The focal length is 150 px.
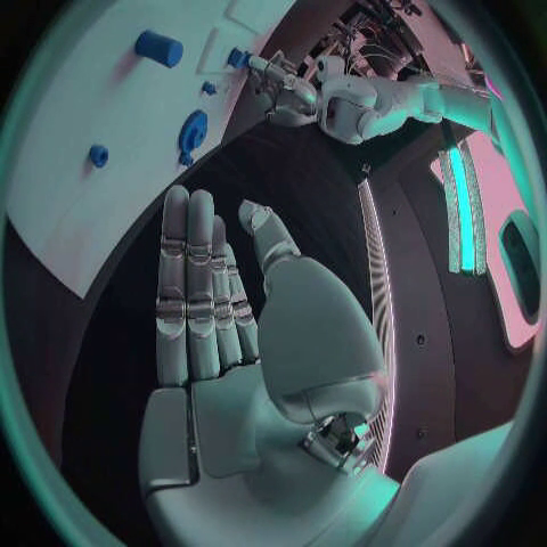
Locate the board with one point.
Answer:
(57,205)

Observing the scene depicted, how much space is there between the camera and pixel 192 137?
18.2 centimetres
